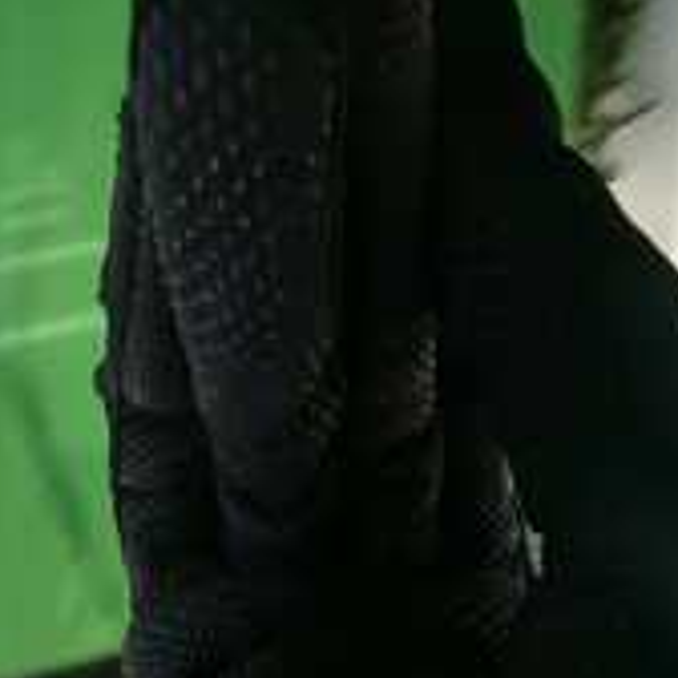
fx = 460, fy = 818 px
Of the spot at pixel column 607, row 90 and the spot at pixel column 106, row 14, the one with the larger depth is the spot at pixel column 607, row 90.
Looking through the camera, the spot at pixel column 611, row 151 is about 9.0 feet away.
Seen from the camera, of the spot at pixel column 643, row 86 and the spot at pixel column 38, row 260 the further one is the spot at pixel column 643, row 86.
